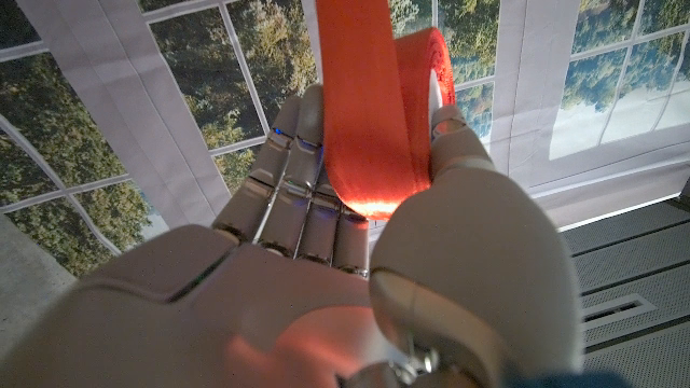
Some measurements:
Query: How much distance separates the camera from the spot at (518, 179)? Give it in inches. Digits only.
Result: 22.8
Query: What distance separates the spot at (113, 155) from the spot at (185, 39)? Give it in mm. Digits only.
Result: 243
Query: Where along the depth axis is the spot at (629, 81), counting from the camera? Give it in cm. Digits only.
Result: 50.7
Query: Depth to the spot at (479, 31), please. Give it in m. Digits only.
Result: 0.430
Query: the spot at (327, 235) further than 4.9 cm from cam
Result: Yes.
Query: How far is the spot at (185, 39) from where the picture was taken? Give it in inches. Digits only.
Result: 14.8
